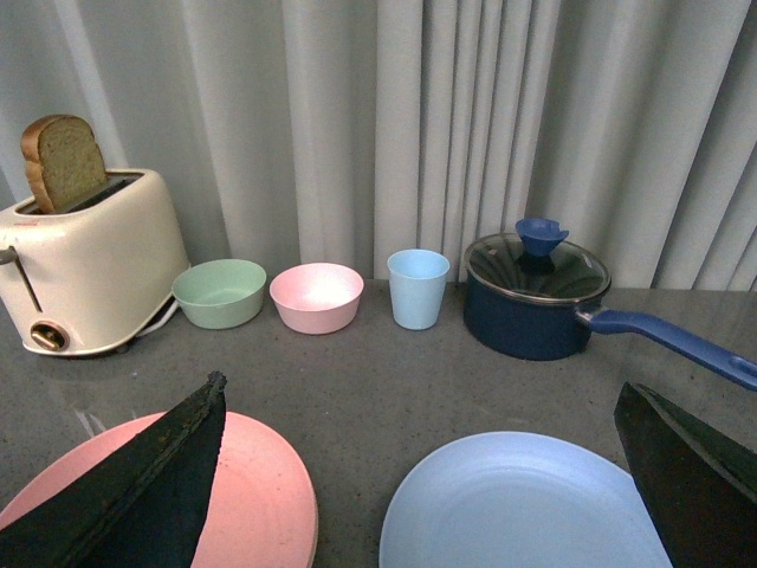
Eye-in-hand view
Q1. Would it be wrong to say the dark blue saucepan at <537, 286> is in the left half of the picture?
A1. Yes.

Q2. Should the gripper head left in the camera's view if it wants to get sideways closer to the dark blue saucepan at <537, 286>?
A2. No.

